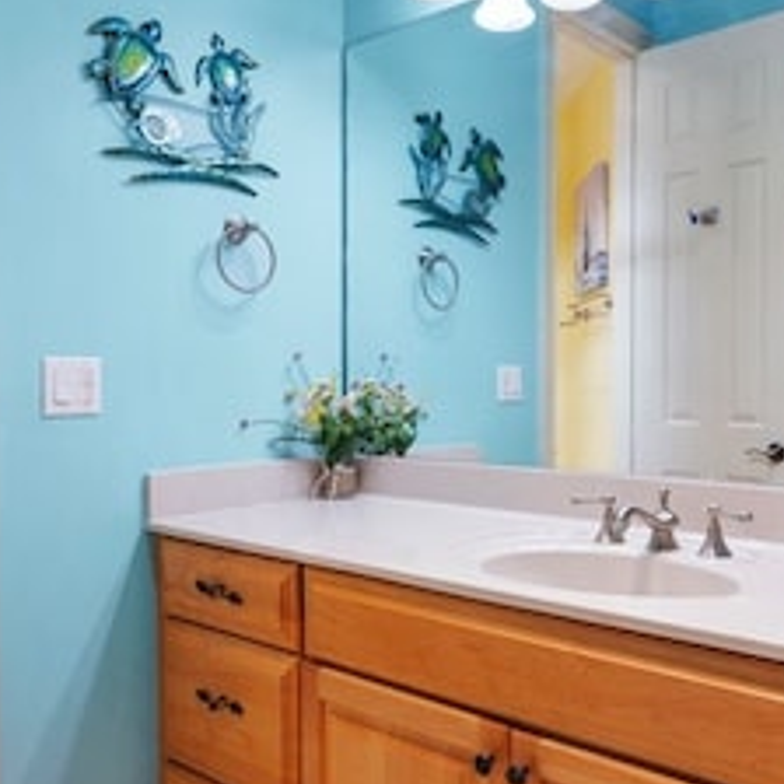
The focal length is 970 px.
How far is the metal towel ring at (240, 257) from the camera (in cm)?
213.0
